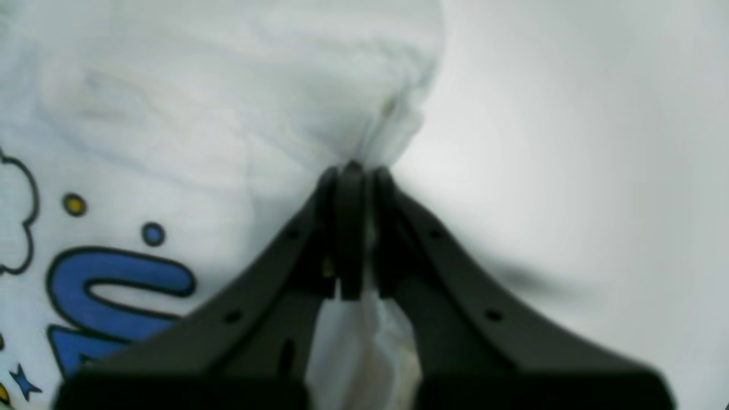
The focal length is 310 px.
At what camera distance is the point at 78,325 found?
148 millimetres

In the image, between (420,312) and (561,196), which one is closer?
(420,312)

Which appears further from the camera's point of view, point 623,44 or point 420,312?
point 623,44

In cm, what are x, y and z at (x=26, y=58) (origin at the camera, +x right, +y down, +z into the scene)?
(-14.1, -6.1, 12.7)

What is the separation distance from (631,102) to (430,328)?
145mm

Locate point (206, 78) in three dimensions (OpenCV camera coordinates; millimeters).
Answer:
(-65, -51, 126)

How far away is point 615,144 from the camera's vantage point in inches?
5.70

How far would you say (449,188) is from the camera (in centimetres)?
15.1

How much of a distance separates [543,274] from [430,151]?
86 millimetres

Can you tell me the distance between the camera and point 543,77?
14.0 centimetres

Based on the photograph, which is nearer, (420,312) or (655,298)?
(420,312)

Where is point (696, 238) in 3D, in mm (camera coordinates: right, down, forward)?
(164, 17, 152)

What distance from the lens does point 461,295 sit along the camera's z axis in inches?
2.50

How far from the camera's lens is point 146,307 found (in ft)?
0.477

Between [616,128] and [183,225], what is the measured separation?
202 mm

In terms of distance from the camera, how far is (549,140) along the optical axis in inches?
5.74

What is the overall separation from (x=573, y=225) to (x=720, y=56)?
0.315 ft

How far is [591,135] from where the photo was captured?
14.4 centimetres

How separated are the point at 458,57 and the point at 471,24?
0.048ft

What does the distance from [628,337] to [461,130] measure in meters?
0.142

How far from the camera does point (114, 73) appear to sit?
12.6 centimetres
